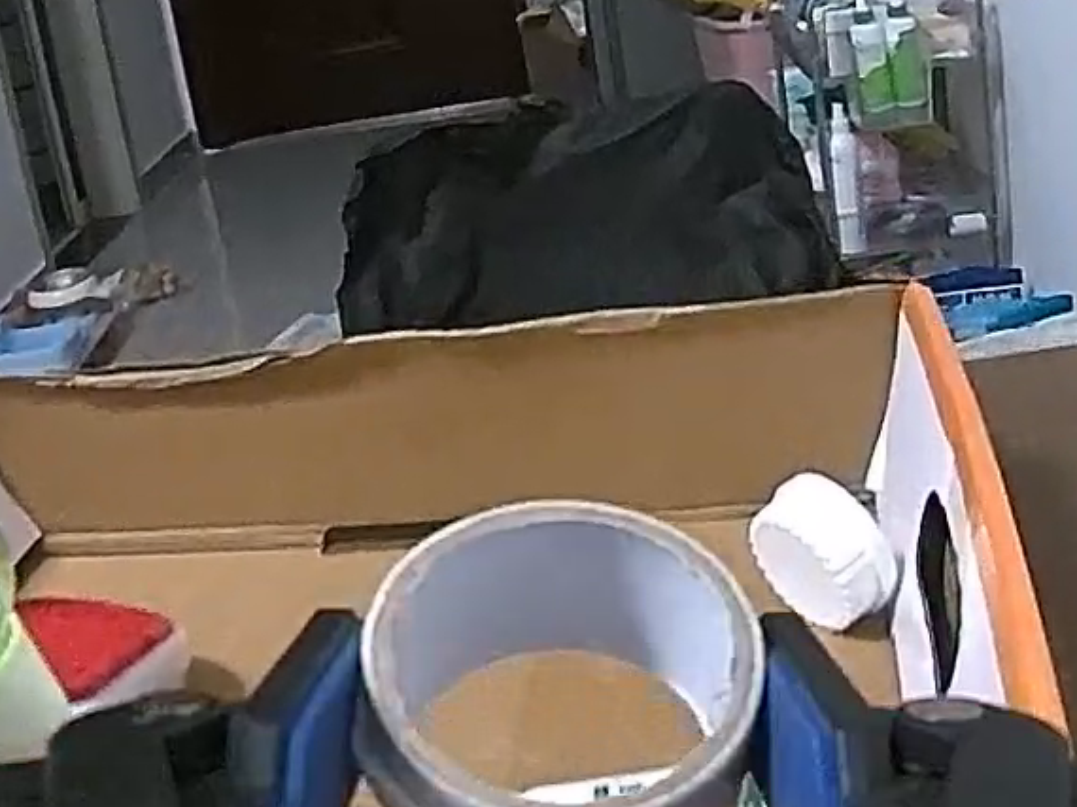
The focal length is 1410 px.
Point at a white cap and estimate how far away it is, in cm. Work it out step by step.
Pixel: (826, 549)
Opposite edges: (769, 498), (884, 613)
Span in pixels = √((884 − 769)² + (613 − 498)²) = 163 px
Physical span ≈ 4.2 cm
Distance = focal length × physical span / span in pixels = 1410 × 4.2 / 163 = 36.3 cm
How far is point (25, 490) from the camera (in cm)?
45.1
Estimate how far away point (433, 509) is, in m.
0.433
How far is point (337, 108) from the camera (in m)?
4.614
